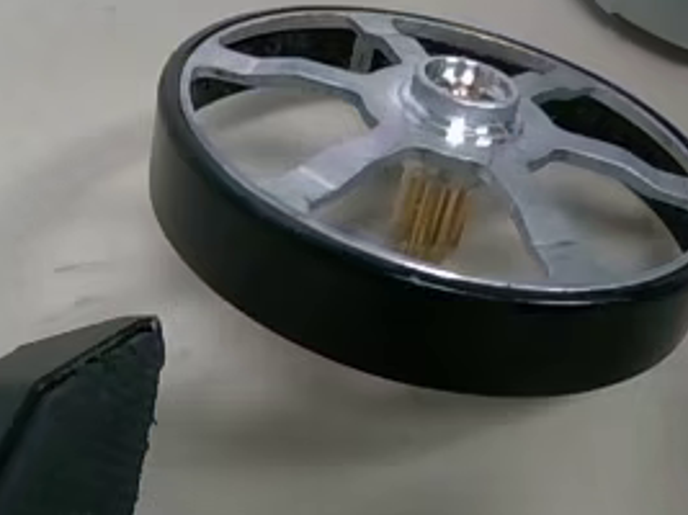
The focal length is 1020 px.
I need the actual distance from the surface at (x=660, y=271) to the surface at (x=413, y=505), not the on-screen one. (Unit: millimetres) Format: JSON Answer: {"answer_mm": 43}
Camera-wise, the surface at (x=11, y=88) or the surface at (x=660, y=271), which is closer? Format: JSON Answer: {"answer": "surface at (x=660, y=271)"}
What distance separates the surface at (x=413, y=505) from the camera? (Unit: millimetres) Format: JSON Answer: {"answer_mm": 131}
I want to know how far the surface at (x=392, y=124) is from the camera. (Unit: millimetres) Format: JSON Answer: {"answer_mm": 138}
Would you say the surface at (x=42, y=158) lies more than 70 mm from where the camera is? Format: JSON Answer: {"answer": true}
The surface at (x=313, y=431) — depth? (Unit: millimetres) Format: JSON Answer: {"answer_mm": 140}
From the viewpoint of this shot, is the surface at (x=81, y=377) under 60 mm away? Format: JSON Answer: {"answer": false}
